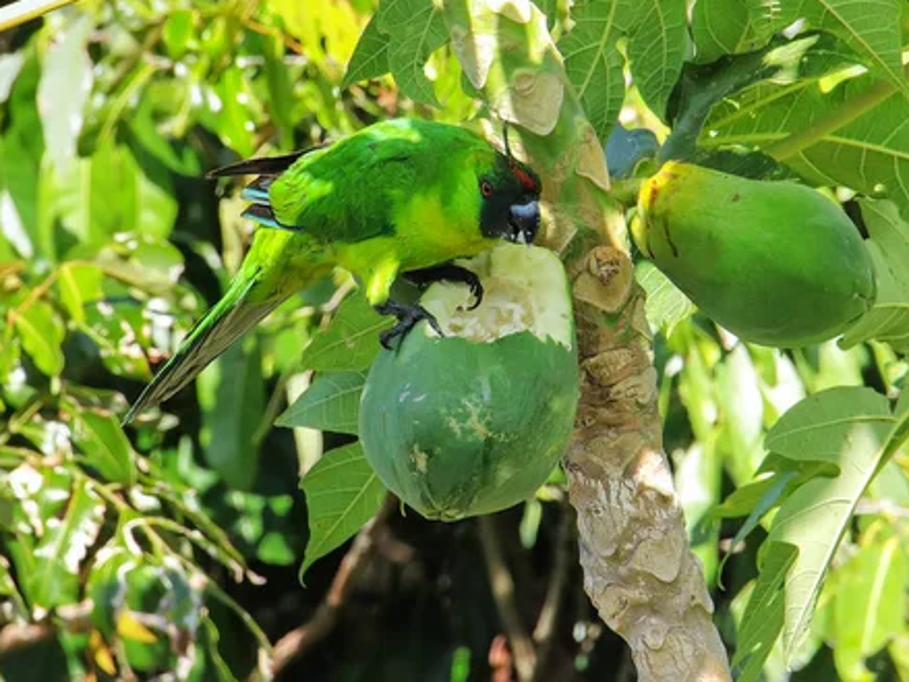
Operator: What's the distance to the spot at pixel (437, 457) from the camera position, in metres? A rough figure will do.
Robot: From the viewpoint of this photo, the spot at pixel (437, 457) is 1.25 m away.
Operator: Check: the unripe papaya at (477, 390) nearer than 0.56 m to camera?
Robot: no
